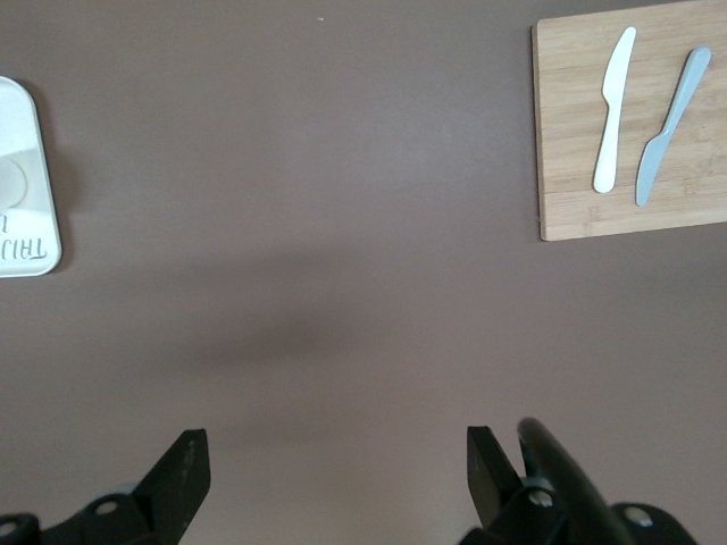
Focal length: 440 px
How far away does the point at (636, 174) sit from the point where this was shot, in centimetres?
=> ~49 cm
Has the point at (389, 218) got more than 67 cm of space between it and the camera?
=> No
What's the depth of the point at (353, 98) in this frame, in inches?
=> ~19 in
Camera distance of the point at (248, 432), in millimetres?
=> ~561 mm
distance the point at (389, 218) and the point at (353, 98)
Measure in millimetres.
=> ~140 mm
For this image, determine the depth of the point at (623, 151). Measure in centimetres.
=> ~49 cm
